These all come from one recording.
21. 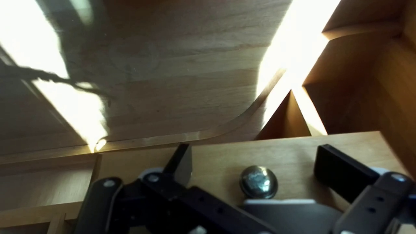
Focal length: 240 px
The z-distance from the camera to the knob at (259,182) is 5.2 inches.
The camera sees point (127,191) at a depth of 4.0 inches.
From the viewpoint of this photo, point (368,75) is 12.5 inches away.
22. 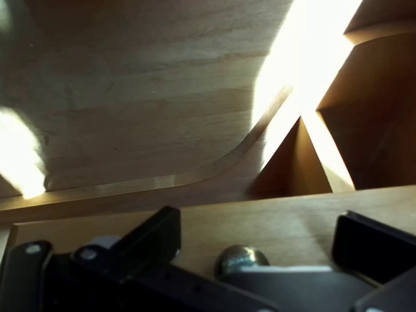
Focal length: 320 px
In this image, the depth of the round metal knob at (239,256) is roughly 3.6 inches.
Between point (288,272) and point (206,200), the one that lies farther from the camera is point (206,200).
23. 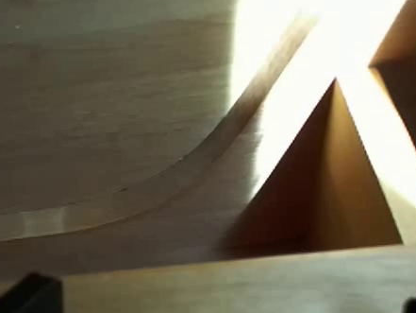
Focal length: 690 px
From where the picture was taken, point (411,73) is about 13.0 inches away.
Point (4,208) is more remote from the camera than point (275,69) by 2.1 inches.
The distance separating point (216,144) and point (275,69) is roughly 2.1 inches.
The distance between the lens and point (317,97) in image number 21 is 13.6 inches.
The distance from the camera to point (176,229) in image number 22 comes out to 4.6 inches.
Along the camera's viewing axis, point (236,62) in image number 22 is 10.7 inches out.
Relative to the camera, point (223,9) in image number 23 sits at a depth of 11.8 inches.
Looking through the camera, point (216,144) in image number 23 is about 14.0 inches away.
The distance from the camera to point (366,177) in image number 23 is 11.7 inches.
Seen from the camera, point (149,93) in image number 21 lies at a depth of 13.0 inches.
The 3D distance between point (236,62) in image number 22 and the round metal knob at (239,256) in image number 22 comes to 8.3 inches.
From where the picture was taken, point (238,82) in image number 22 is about 11.4 inches away.
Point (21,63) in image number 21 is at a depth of 10.9 inches.
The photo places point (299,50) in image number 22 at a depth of 10.6 inches.
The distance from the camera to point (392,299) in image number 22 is 3.0 inches.
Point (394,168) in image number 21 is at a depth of 5.9 inches.
